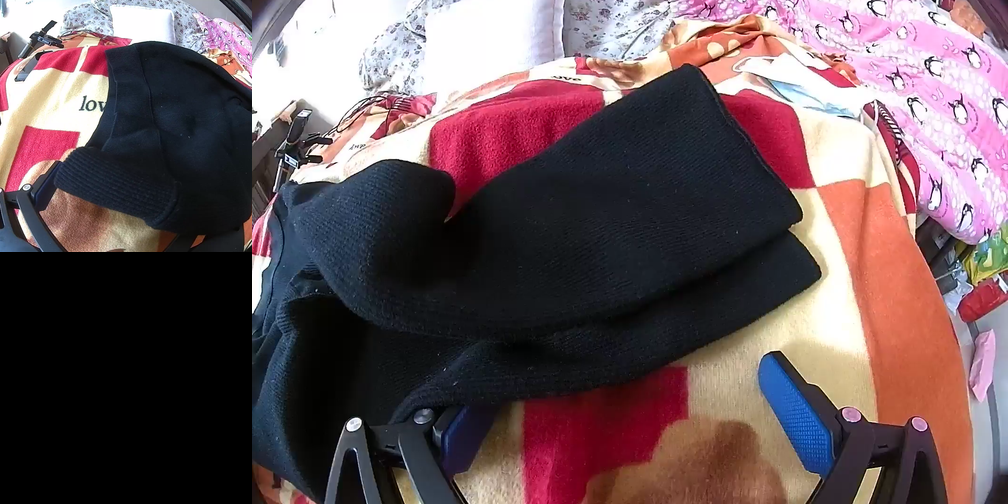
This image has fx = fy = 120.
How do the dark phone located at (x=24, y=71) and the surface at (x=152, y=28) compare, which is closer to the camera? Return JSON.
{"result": "dark phone located at (x=24, y=71)"}

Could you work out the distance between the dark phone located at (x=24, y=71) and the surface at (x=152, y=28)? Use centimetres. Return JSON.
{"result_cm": 64.9}

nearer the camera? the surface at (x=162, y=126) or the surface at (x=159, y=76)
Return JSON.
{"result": "surface at (x=162, y=126)"}

